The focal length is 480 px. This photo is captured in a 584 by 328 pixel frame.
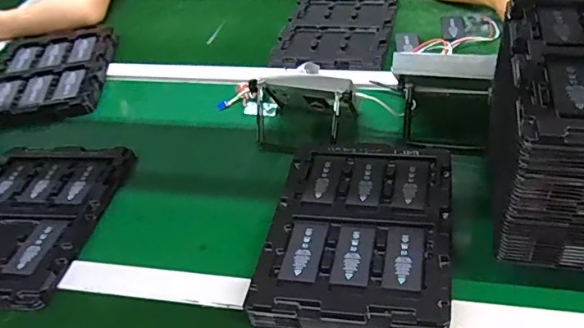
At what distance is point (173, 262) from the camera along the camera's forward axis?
637 mm

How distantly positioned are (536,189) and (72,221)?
0.59m

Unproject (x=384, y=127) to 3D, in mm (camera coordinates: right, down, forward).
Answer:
(151, -59, 767)

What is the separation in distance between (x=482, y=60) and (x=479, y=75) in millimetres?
22

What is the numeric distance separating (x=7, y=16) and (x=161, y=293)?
90.3cm

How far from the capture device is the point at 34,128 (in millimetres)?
946

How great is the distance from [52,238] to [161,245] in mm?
146

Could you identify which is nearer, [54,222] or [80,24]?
[54,222]

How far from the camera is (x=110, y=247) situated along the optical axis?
0.68m

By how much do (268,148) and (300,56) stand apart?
10.79 inches

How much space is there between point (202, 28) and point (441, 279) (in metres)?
0.82

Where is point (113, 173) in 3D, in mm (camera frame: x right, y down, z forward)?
(-267, 15, 782)

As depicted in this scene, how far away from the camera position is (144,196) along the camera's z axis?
2.448 ft

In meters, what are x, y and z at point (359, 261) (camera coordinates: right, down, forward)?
(0.079, 0.112, 0.544)

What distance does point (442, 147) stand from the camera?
673mm

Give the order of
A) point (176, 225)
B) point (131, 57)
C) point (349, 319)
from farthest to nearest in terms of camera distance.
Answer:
point (131, 57)
point (176, 225)
point (349, 319)

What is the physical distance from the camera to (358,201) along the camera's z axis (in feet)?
2.02

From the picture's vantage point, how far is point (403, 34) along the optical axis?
3.099 feet

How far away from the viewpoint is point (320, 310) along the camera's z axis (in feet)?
1.66

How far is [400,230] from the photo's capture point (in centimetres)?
56.6

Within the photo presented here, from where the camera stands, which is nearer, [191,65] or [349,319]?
[349,319]

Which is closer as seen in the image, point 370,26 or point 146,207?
point 146,207

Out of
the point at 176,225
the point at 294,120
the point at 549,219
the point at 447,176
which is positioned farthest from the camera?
the point at 294,120
